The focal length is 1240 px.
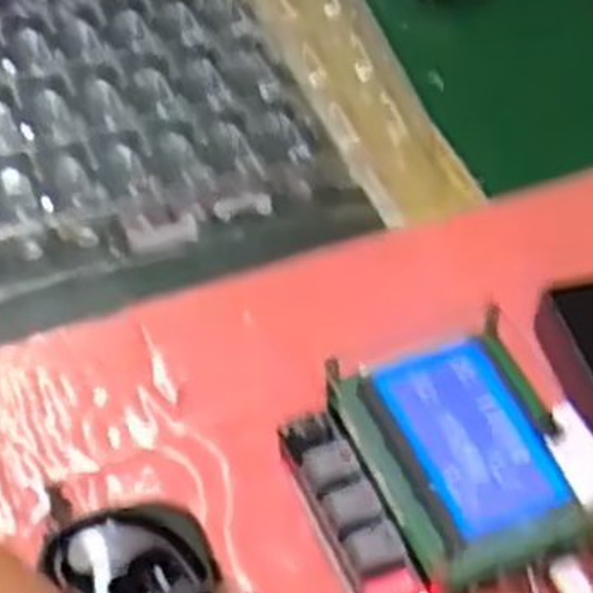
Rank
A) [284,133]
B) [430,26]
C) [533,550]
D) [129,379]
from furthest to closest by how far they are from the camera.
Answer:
[430,26] → [284,133] → [129,379] → [533,550]

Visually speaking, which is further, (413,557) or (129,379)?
(129,379)

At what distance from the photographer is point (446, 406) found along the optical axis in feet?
1.412

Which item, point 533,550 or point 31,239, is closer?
point 533,550

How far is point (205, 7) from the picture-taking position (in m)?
0.659

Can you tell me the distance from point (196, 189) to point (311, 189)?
5.2 centimetres

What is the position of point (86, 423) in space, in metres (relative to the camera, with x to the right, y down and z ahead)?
(-0.081, 0.050, 0.490)

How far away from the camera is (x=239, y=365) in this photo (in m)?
0.519

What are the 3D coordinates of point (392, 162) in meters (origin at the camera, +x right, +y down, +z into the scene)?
(0.045, -0.062, 0.583)

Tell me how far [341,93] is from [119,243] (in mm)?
139

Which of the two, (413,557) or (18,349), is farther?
(18,349)

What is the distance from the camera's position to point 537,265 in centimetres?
51.8

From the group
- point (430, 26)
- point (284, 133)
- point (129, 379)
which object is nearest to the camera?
point (129, 379)

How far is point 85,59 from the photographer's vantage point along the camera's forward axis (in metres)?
0.628

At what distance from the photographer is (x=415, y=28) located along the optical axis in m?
0.732

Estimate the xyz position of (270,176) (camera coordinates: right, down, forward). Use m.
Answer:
(-0.011, -0.053, 0.559)

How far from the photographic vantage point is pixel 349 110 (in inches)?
24.48

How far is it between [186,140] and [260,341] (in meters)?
0.110

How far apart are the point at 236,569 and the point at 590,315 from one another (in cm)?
17.5

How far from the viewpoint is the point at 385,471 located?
1.405ft

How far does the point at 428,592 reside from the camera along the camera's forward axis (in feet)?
1.335

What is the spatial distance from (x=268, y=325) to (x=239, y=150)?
3.65 inches

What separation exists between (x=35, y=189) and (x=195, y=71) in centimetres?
11.2
